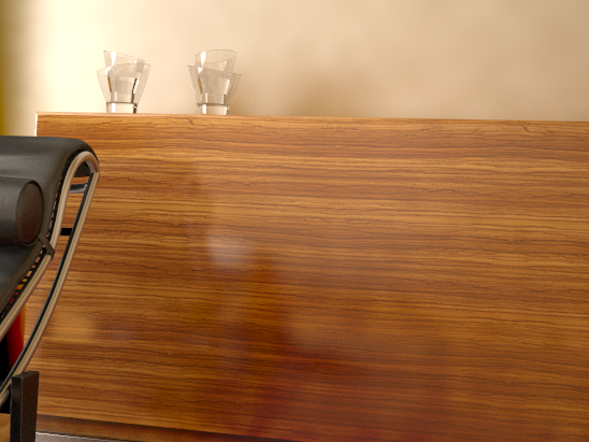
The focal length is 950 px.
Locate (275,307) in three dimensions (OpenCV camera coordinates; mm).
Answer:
(-50, 216, 2435)

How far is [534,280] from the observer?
234 cm

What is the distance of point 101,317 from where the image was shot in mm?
2508

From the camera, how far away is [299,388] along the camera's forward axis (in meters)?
2.43

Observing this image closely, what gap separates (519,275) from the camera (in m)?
2.34

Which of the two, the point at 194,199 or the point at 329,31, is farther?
the point at 329,31

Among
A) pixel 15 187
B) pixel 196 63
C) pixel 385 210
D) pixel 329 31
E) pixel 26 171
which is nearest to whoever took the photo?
pixel 15 187

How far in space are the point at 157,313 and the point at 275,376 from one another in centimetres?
35

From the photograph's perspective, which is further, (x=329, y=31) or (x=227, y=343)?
(x=329, y=31)

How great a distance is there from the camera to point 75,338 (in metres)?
2.52

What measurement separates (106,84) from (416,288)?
3.31 ft

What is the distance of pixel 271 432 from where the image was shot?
8.01ft

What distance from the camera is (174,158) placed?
2.47 metres

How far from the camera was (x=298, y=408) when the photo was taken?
243 centimetres

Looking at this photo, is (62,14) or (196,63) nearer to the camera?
(196,63)

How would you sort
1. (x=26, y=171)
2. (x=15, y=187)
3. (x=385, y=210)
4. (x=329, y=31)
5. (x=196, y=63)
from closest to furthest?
(x=15, y=187)
(x=26, y=171)
(x=385, y=210)
(x=196, y=63)
(x=329, y=31)

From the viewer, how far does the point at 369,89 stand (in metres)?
2.83

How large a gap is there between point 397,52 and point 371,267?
753 millimetres

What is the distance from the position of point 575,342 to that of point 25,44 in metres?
1.88

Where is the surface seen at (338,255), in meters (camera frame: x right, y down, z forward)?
(0.11, 0.08, 2.41)

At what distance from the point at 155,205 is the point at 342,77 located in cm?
74

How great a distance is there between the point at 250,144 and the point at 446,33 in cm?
75

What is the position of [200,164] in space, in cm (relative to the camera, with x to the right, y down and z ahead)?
(-25, -15, 246)
